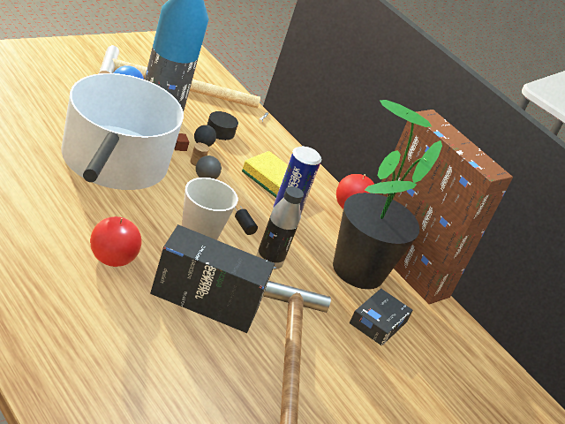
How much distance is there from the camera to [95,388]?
52.63 inches

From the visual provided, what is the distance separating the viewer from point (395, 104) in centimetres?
149.1

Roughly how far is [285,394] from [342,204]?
51.9 centimetres

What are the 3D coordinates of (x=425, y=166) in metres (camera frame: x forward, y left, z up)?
(1.529, -0.223, 0.071)

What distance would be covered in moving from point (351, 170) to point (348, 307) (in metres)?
0.786

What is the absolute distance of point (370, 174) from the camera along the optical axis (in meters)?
2.321

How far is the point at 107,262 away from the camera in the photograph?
1.512 m

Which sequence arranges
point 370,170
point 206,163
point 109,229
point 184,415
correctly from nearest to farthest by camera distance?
point 184,415, point 109,229, point 206,163, point 370,170

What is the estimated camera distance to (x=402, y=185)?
60.41 inches

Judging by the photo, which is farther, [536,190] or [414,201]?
[536,190]

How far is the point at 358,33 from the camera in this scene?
7.461ft

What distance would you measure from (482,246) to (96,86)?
2.875 feet

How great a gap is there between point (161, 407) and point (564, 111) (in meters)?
1.972

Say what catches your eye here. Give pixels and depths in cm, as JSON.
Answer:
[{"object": "plug", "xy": [245, 221], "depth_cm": 170.2}, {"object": "ball", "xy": [208, 167], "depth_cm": 176.9}]

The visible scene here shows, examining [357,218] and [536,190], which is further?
[536,190]

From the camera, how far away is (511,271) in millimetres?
2034

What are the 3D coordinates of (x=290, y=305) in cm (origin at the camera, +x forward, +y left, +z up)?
(156.2, -1.2, -14.9)

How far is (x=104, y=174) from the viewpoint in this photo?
1683 mm
